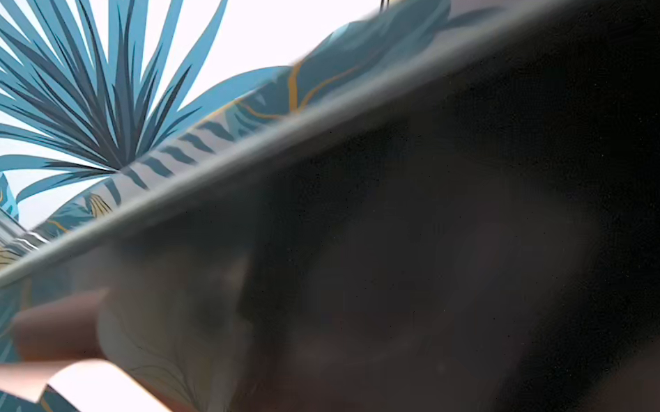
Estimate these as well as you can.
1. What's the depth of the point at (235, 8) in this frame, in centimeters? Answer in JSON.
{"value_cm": 43.2}
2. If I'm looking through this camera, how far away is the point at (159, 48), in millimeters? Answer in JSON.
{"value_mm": 477}
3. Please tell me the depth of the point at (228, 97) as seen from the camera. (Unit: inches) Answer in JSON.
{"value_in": 19.2}
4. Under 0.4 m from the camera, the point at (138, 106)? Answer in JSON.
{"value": false}
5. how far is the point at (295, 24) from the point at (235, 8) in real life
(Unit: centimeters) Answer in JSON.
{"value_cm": 5.7}
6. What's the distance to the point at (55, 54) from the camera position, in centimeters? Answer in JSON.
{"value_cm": 51.6}
